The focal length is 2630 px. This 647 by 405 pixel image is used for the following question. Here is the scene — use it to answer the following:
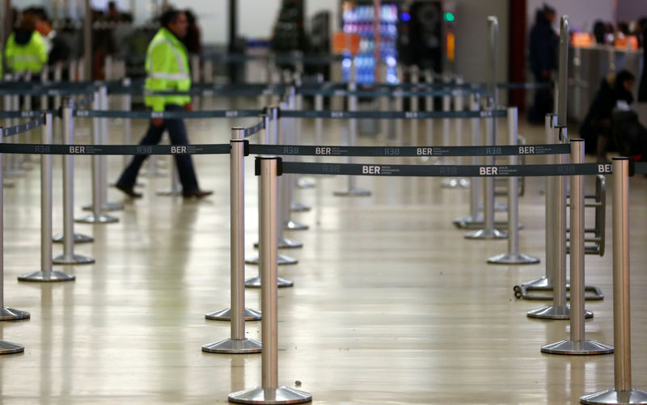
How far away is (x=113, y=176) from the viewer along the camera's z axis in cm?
2897

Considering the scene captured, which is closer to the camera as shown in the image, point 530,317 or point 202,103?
point 530,317

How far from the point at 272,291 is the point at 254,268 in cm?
697

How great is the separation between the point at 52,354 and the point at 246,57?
29.6 meters

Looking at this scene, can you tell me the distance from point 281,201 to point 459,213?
4299 mm

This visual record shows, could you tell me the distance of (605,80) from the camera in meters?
29.4

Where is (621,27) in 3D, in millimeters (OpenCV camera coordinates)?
(3957, -2320, 34969)

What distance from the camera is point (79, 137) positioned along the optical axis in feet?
124

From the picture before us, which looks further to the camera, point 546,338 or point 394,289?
point 394,289

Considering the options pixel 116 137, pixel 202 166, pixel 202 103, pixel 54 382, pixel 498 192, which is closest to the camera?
pixel 54 382

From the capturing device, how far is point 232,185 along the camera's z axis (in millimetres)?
12094

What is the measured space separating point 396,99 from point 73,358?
23.3 meters

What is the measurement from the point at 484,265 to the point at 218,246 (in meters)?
2.42

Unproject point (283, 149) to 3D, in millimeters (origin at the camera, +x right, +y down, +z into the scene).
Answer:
(-190, -253, 12500)

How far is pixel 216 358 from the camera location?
12156mm

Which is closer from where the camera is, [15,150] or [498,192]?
[15,150]

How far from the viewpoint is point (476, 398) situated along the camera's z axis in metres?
10.7

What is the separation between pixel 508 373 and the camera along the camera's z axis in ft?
37.9

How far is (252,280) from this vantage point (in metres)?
16.0

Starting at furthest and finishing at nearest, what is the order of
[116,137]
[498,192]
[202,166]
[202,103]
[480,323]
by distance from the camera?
[202,103] > [116,137] > [202,166] > [498,192] > [480,323]

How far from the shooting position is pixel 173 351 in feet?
40.8

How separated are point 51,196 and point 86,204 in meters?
8.42

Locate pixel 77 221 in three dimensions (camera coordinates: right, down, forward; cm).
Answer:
(-202, 15, 2159)
